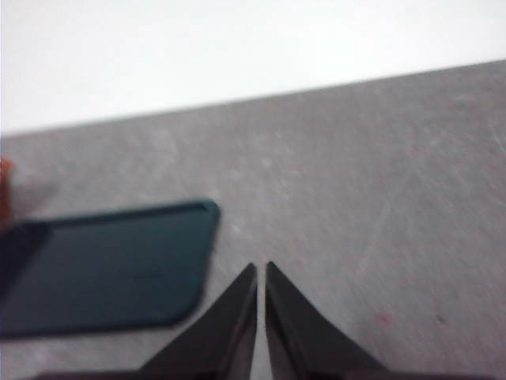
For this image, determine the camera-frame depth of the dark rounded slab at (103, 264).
34.7 centimeters
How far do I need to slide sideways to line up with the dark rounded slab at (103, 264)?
left by 15.2 centimeters
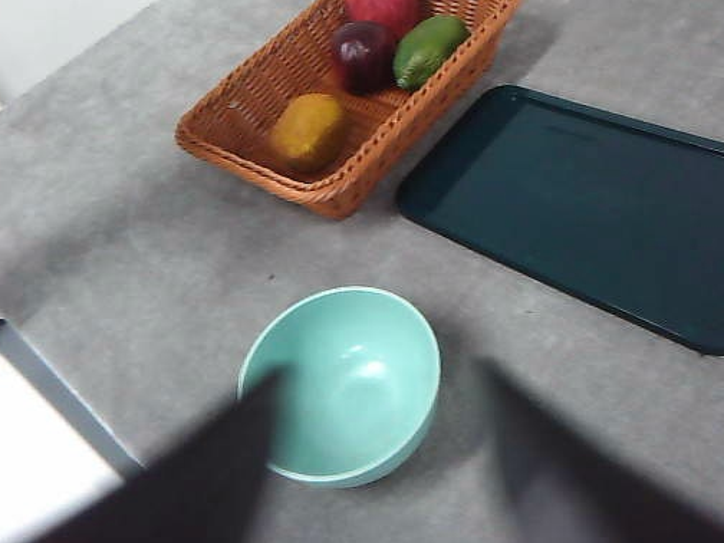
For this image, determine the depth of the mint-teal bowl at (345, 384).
41.6 centimeters
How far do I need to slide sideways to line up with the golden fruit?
left by 5.5 centimeters
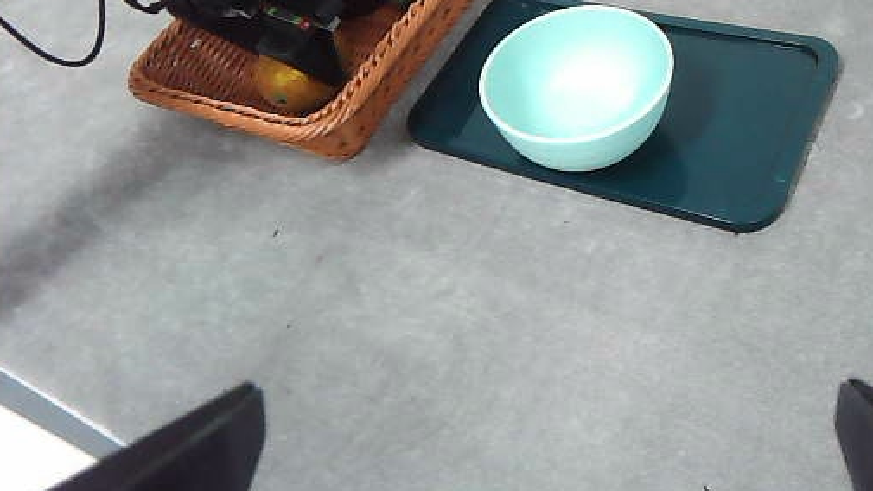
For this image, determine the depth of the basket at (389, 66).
52.1 centimeters
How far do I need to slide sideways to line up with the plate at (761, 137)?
right by 13.2 centimeters
